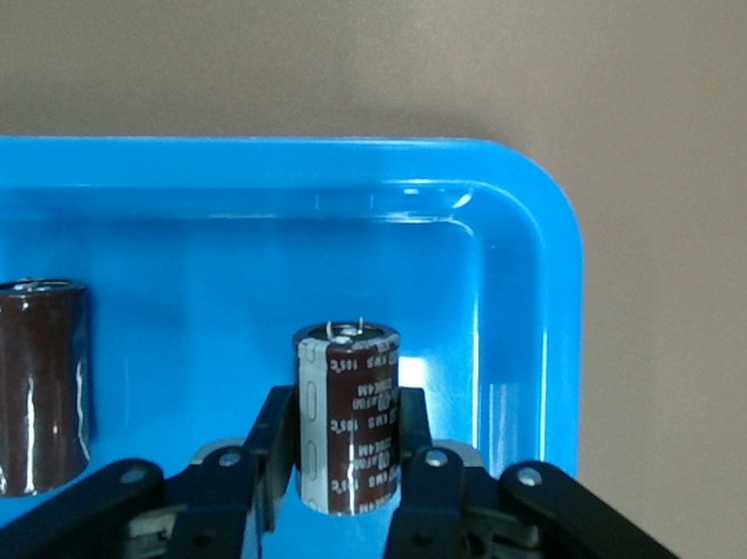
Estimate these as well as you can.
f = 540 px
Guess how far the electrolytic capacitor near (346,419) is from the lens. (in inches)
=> approx. 5.4 inches
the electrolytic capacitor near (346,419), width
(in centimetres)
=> approx. 2.6 centimetres
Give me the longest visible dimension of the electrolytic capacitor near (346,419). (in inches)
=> approx. 2.0 inches
